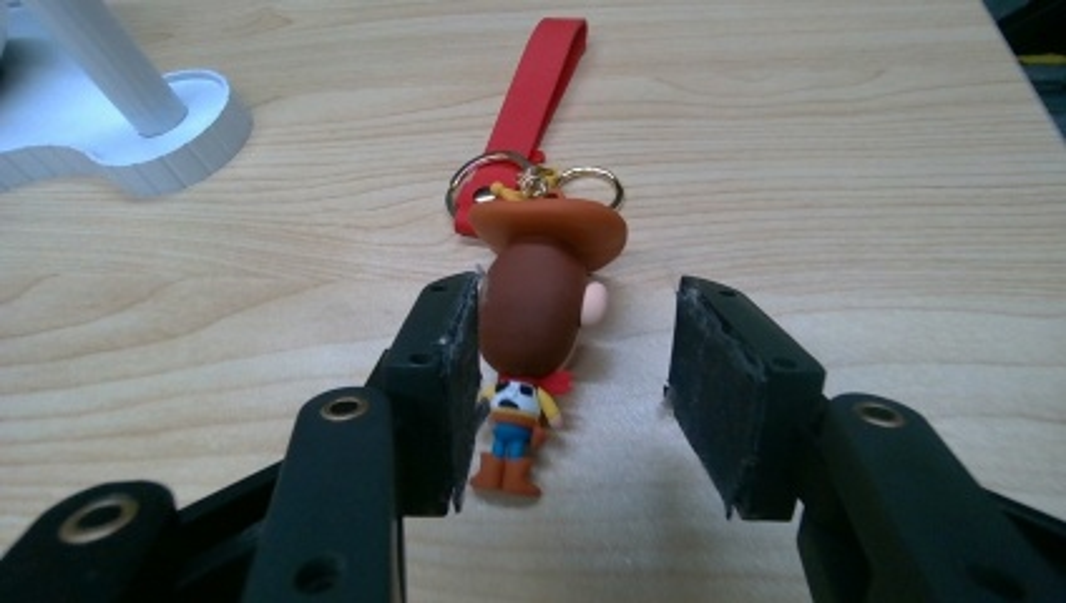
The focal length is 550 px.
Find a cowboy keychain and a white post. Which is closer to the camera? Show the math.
Cowboy keychain: pixel (554, 234), depth ≈ 12.4 cm
White post: pixel (154, 94), depth ≈ 20.0 cm
Comparison: 12.4 < 20.0
Closer: cowboy keychain
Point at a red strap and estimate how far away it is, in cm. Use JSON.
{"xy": [554, 48], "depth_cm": 20.1}
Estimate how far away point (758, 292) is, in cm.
14.8
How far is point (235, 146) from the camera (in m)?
0.212
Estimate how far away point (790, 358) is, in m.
0.073
